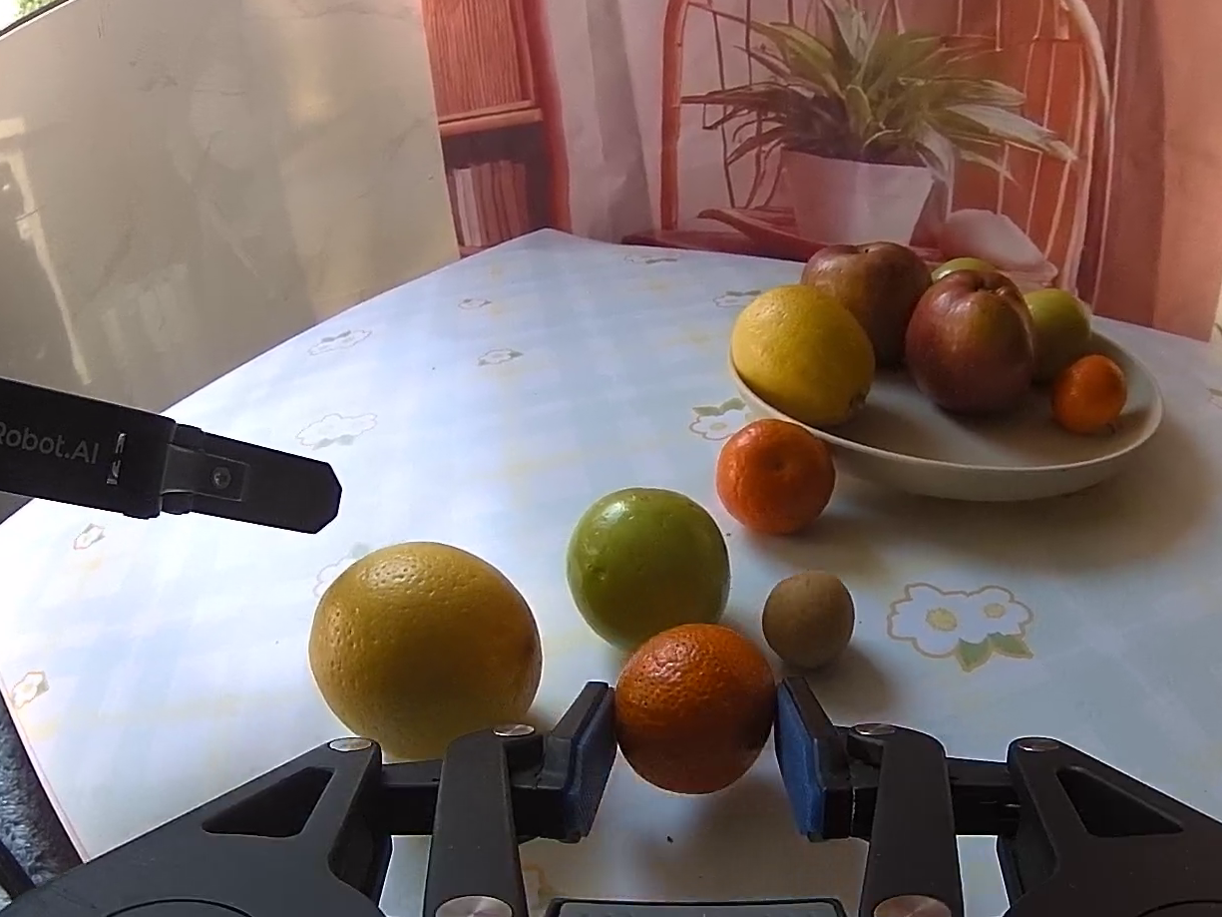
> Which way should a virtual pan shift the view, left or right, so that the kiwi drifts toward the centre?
right
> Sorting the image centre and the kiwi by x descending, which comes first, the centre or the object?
the object
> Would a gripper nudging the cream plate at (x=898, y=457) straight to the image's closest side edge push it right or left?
right
